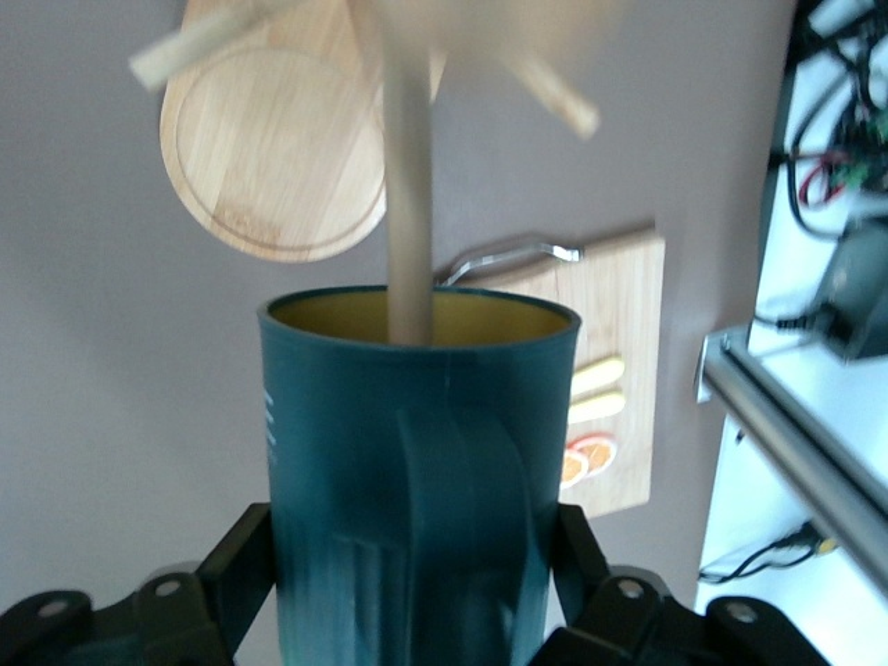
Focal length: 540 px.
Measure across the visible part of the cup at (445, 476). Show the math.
Actual span ~ 6.5 cm
Edges: (269, 476), (559, 476)
Span in pixels = 559 - 269 = 290 px
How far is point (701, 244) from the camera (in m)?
0.418
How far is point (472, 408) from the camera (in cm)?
10.1
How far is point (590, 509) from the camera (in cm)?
57.8
